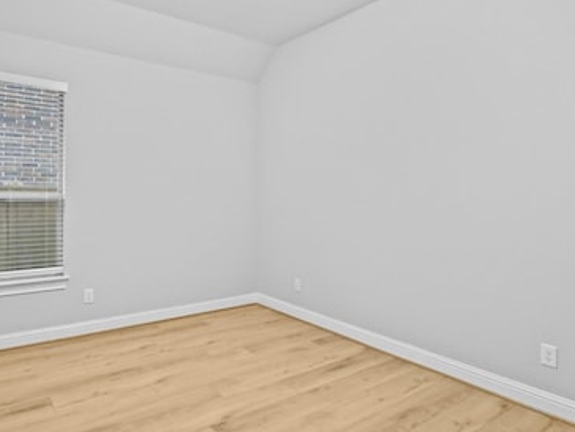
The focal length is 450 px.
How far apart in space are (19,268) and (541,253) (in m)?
3.68

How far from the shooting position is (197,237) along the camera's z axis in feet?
14.6

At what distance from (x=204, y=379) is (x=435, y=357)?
5.27 feet

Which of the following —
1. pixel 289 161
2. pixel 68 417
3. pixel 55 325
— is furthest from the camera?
pixel 289 161

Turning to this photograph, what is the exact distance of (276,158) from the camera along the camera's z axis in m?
4.62

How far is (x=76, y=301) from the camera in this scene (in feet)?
12.1

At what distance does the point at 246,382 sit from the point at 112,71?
9.22 feet

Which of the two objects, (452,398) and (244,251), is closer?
(452,398)

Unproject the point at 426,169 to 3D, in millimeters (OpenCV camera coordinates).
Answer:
(991, -344, 3285)

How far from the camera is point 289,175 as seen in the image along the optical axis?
14.6ft

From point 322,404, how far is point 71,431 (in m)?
1.37

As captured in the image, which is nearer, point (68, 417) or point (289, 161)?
point (68, 417)

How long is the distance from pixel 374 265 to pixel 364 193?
23.3 inches

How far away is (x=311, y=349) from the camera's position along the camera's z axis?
3.61 meters

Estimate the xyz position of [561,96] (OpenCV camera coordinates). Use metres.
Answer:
(1.54, -0.68, 2.60)

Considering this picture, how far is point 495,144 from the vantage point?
291cm

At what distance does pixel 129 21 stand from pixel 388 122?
2288mm

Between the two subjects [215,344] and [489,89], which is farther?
[215,344]

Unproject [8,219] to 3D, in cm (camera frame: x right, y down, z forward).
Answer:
(-220, 3, 338)

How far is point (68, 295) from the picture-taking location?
366 cm

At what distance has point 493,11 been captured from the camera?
2856 mm

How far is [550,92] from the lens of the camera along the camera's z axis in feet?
8.66

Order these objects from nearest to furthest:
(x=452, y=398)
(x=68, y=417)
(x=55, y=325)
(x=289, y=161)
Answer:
(x=68, y=417)
(x=452, y=398)
(x=55, y=325)
(x=289, y=161)
